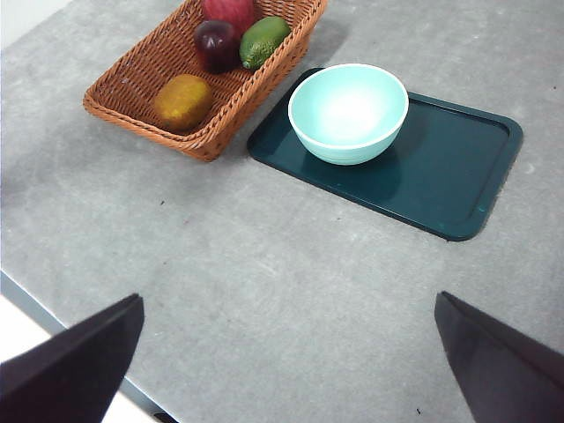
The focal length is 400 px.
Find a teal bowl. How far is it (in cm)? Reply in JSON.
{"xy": [348, 112], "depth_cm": 45.2}
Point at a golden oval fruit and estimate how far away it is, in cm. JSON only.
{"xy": [182, 101], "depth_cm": 45.0}
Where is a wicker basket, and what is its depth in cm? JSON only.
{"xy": [141, 62], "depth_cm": 51.0}
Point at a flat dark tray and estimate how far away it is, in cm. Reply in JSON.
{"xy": [459, 167], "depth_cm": 40.4}
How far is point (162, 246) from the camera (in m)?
0.409
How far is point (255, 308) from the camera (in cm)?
35.8
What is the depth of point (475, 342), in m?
0.099
